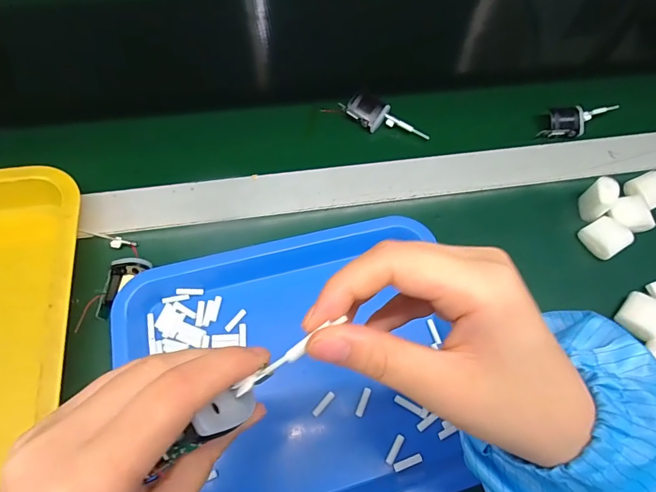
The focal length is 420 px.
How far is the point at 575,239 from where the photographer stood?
425 millimetres

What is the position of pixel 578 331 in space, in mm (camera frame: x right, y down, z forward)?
(122, 42, 203)

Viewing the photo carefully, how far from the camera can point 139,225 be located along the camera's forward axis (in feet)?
1.325

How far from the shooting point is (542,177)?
1.531 ft

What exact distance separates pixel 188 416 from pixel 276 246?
10.63 inches

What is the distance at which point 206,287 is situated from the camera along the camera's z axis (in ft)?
1.232

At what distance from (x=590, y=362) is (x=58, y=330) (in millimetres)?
352

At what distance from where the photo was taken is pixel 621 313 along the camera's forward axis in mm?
378

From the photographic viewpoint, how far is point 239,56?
28.22 inches

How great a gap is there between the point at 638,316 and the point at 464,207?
0.594ft

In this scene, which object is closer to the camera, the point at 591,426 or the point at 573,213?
the point at 591,426

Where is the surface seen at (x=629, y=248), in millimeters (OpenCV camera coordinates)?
(293, 2, 403)

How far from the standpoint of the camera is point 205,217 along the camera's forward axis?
413 mm

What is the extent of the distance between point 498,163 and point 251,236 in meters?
0.288

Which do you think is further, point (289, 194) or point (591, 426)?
point (289, 194)

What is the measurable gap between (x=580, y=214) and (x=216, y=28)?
1.961 feet

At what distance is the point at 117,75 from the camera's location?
0.669 metres

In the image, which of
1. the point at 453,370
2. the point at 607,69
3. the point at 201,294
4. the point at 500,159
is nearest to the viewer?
the point at 453,370

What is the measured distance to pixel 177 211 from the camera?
413 mm

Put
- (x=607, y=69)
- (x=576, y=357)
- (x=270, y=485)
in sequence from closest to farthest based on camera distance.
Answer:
(x=576, y=357) → (x=270, y=485) → (x=607, y=69)

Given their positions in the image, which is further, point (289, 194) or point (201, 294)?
point (289, 194)

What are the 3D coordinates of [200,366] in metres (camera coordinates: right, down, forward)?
(-0.044, 0.041, 0.142)

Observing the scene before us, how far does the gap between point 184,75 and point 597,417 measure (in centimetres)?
73.4
